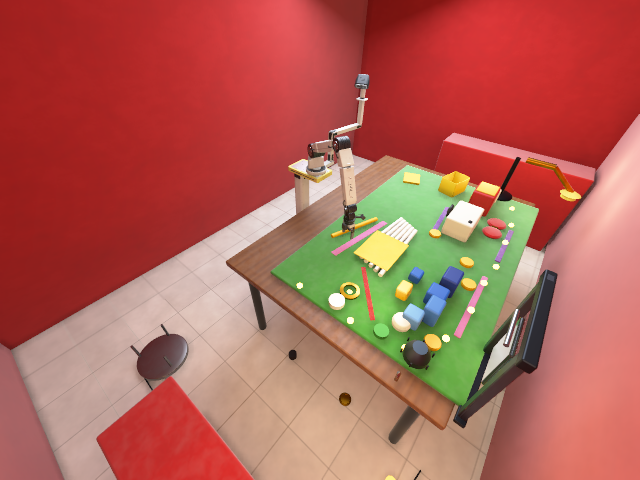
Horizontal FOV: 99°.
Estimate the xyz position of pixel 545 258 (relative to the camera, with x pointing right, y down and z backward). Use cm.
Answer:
(206.7, 17.0, -252.3)

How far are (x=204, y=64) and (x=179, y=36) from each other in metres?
0.228

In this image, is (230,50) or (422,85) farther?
(422,85)

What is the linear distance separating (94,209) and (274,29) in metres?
2.065

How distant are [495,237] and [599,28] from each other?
2.084m

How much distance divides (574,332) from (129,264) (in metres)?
2.967

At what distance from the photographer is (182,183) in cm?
235.9

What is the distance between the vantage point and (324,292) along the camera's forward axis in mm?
1414

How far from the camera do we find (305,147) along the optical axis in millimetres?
3412

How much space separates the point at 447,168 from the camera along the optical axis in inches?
115.08

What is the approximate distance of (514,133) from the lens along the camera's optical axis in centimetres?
290.8

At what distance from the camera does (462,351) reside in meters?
1.192

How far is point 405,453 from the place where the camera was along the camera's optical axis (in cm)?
152.1

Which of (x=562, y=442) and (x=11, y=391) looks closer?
(x=562, y=442)

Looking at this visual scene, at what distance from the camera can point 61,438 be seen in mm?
1541

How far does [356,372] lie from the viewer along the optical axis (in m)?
1.843

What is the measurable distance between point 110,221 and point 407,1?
355.6 centimetres

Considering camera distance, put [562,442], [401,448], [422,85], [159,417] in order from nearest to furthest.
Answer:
[562,442]
[159,417]
[401,448]
[422,85]

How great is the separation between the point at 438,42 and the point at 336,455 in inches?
148.07

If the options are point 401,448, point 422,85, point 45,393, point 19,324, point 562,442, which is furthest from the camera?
point 422,85

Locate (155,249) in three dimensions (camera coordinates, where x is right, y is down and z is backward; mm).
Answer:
(-1453, 84, -2431)

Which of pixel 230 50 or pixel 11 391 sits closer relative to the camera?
pixel 11 391

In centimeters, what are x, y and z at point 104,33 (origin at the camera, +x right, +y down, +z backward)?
(-124.4, -119.2, -158.8)
